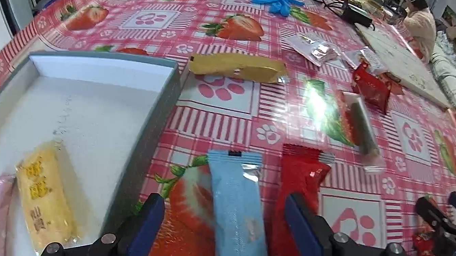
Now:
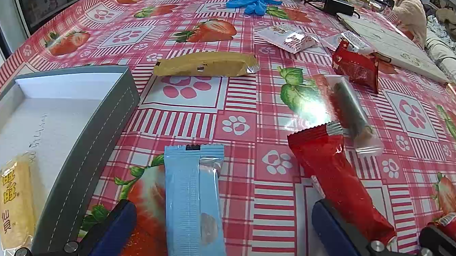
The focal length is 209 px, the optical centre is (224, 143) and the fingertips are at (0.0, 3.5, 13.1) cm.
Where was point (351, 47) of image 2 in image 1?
[370, 68]
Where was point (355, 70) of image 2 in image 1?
[370, 91]
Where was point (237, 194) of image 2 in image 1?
[269, 198]
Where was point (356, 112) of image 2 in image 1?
[368, 133]
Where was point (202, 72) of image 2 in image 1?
[237, 75]
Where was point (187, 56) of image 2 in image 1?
[219, 54]
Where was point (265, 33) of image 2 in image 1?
[293, 40]
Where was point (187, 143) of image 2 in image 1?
[227, 148]
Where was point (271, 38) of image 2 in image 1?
[298, 47]
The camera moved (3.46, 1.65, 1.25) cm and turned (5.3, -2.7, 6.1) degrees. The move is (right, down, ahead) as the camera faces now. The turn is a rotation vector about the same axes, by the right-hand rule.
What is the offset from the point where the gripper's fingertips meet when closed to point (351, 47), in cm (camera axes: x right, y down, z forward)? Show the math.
Match in image 1: (370, 68)
Lens distortion: too large to triangulate
Depth: about 21.3 cm
Right of the camera: about 16.5 cm
Down from the camera: about -12.4 cm
Offset = (right, down, depth) - fingertips = (16.5, -12.4, 21.3) - (0.0, 3.5, 13.1) = (16.5, -15.9, 8.2) cm
Between the fingers? no
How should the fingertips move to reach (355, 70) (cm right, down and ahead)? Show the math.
Match in image 1: (370, 91)
Lens distortion: too large to triangulate
Depth: about 18.0 cm
Right of the camera: about 14.0 cm
Down from the camera: about -7.7 cm
Offset = (right, down, depth) - fingertips = (14.0, -7.7, 18.0) - (0.0, 3.5, 13.1) = (14.0, -11.2, 4.9) cm
Between the fingers? no
